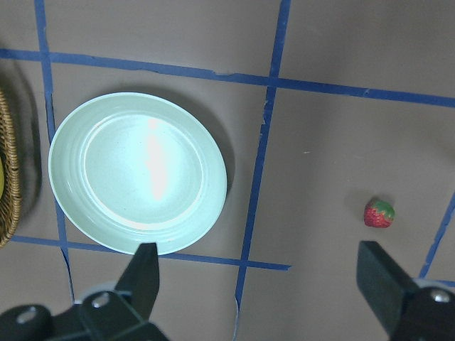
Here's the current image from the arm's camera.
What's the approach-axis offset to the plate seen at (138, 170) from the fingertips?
0.224 metres

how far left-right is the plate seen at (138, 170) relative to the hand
0.126 metres left

